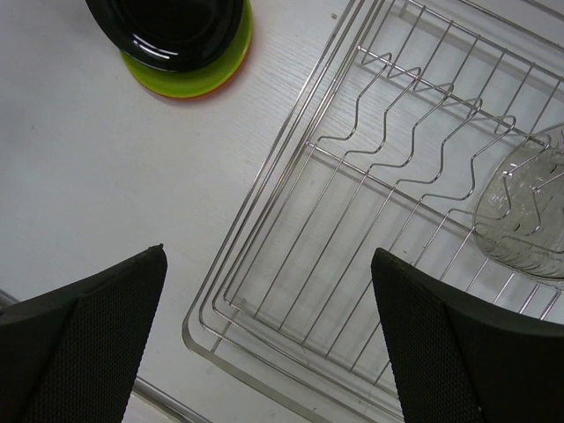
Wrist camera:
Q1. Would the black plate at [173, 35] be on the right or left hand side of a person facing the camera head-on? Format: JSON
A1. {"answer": "right"}

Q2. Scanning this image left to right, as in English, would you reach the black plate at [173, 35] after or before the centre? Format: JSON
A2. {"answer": "before"}

